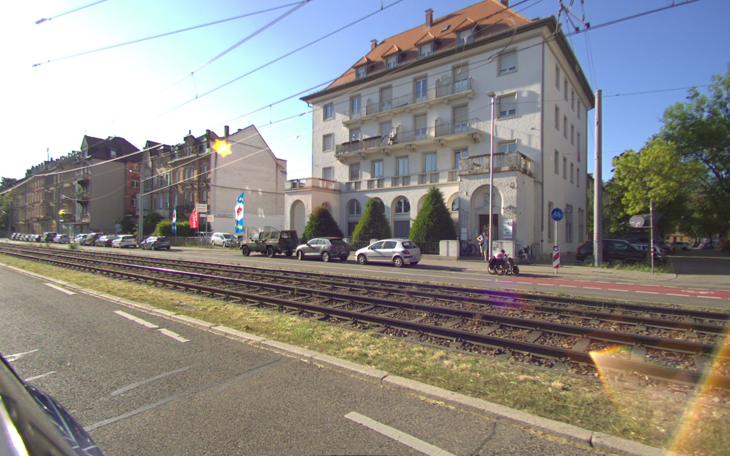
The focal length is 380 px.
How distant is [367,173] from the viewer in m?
36.2

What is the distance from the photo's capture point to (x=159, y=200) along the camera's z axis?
6419 centimetres

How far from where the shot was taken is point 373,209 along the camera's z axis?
98.1ft

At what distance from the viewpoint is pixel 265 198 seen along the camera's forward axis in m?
61.5

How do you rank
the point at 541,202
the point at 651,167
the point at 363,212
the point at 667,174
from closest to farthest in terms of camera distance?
the point at 651,167, the point at 667,174, the point at 541,202, the point at 363,212

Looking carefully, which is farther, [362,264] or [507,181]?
[507,181]

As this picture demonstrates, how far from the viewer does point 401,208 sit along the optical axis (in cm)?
3388

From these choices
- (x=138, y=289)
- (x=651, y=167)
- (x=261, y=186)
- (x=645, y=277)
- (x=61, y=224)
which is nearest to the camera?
(x=138, y=289)

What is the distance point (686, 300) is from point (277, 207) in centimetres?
5803

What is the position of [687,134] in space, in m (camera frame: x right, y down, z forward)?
(32.59, -8.91, 37.62)

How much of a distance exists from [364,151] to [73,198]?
227 feet

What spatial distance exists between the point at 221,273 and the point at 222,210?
43.7 meters

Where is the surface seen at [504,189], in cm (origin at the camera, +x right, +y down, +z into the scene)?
(921, -232, 2403)

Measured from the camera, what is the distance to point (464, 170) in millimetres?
25794

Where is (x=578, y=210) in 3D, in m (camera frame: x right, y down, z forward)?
(21.71, -1.56, 37.61)

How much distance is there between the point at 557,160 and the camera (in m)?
31.0

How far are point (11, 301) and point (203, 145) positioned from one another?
51326 mm

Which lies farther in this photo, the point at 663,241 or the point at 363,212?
the point at 663,241

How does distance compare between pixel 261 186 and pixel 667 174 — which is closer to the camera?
pixel 667 174

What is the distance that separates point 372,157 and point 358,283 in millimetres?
25183

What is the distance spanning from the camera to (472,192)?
25397 millimetres

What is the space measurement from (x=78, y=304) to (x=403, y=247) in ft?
50.8

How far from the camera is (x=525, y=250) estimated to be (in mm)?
22611
